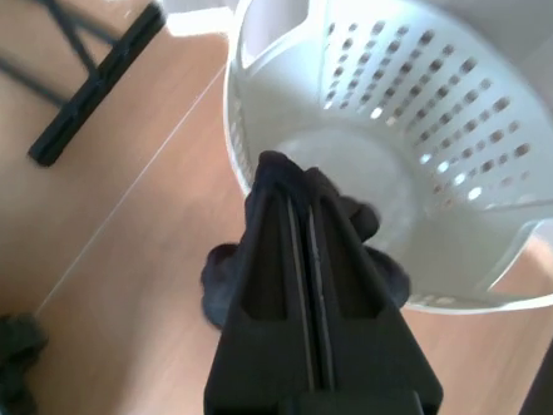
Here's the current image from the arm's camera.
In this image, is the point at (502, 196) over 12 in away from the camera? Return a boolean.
True

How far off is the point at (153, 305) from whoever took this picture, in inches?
28.1 in.

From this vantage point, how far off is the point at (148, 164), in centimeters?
77.2 cm.

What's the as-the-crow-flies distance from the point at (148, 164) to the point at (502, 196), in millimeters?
594 mm.

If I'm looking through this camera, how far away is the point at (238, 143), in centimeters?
48.5 cm.

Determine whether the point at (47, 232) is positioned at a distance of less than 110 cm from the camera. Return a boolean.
True

